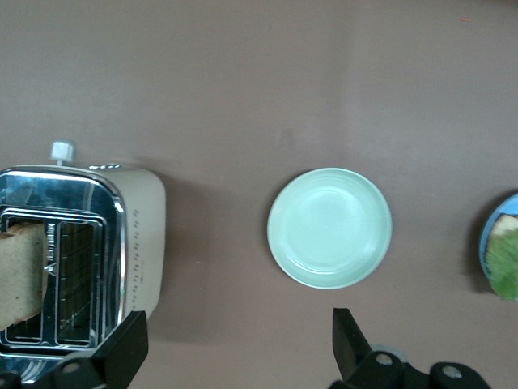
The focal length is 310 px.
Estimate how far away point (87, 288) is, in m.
0.397
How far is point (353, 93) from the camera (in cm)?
50.4
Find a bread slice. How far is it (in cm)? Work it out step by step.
Position in the image: (20, 271)
Edge pixels: (23, 222), (23, 320)
Apparent span = 320 − 222 = 98 px
Actual span ≈ 10.6 cm
Distance from the camera = focal length × actual span ÷ apparent span = 310 × 10.6 ÷ 98 = 33.5 cm
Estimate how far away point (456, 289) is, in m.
0.554
